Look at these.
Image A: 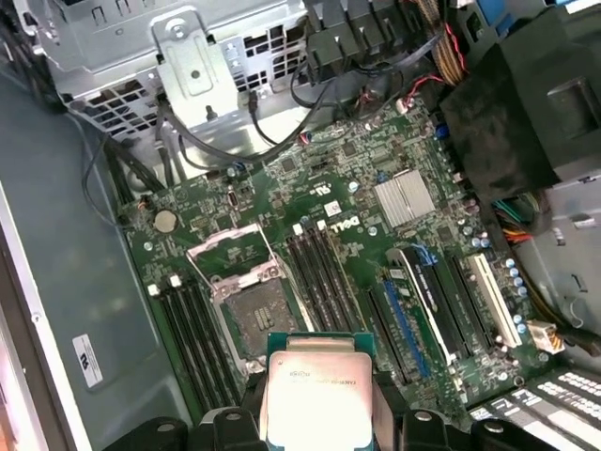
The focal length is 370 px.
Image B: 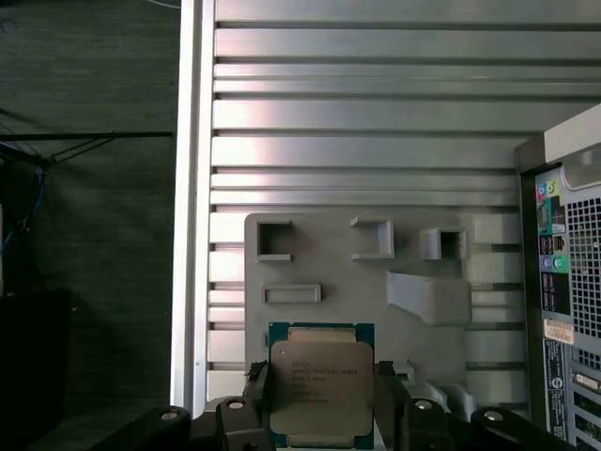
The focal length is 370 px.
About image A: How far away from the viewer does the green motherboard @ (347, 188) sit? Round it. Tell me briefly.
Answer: Maybe 34 centimetres.
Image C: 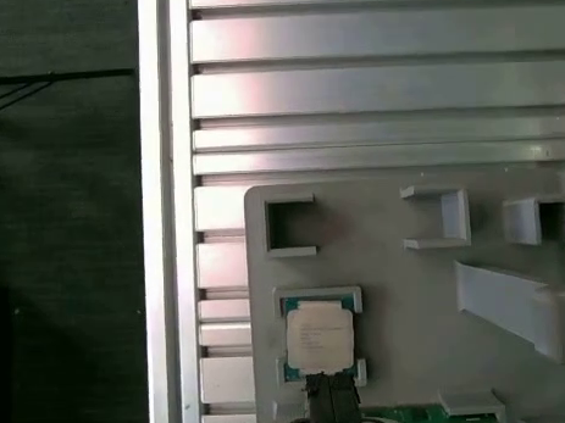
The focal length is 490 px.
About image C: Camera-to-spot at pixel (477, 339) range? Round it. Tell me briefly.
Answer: About 32 centimetres from the camera.
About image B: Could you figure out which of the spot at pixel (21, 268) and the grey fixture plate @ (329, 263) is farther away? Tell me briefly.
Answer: the spot at pixel (21, 268)
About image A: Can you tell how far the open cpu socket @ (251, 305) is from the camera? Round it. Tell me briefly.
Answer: Roughly 33 centimetres from the viewpoint.
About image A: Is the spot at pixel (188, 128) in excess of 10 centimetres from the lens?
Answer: Yes.
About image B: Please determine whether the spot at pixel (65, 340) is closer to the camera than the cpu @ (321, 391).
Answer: No.
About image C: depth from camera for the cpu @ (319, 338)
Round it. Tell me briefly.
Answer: Estimated at 31 centimetres.
